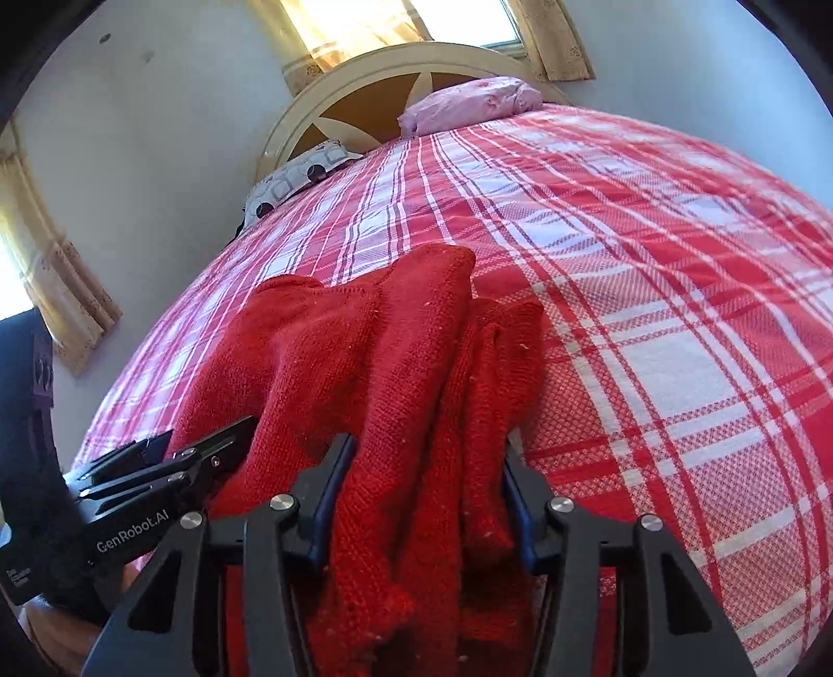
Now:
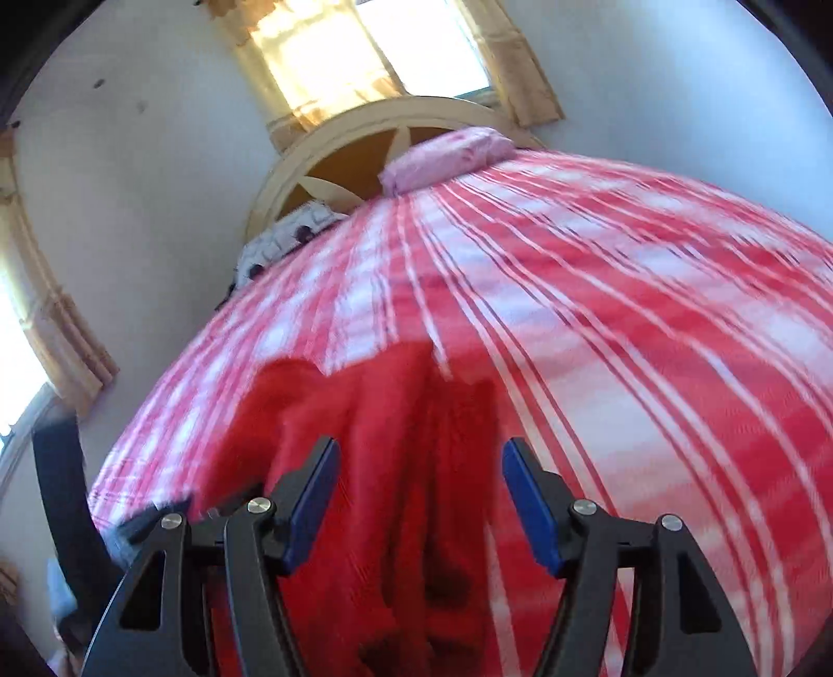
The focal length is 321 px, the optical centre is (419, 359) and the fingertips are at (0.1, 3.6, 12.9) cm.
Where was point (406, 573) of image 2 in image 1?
[431, 543]
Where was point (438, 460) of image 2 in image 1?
[476, 396]
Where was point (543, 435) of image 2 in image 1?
[600, 379]
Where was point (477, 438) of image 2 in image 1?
[523, 373]
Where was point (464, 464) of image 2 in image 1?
[503, 404]
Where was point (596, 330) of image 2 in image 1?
[648, 263]
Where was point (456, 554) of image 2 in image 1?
[489, 521]
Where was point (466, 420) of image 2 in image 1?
[508, 349]
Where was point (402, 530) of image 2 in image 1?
[425, 489]
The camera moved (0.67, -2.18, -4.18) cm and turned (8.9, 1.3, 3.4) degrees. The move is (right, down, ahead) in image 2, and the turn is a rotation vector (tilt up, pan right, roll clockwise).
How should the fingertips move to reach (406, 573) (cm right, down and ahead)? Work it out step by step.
Match in image 1: (431, 543)
Lens distortion: too large to triangulate
Estimated depth ~ 11.1 cm
Right of the camera ~ -0.5 cm
Down from the camera ~ 8.9 cm
From the fingertips = (right, down, depth) - fingertips = (-0.5, 8.9, 11.1) - (0.1, 3.6, 12.9) = (-0.6, 5.3, -1.8) cm
Is that point where the fingertips would close? no
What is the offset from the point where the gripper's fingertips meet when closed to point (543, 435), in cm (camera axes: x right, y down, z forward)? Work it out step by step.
Match in image 1: (600, 379)
Lens distortion: too large to triangulate
Estimated depth ~ 16.5 cm
Right of the camera ~ 6.9 cm
Down from the camera ~ 4.2 cm
From the fingertips = (right, down, depth) - fingertips = (6.9, 4.2, 16.5) - (0.1, 3.6, 12.9) = (6.8, 0.6, 3.6) cm
Is that point where the fingertips would close? no
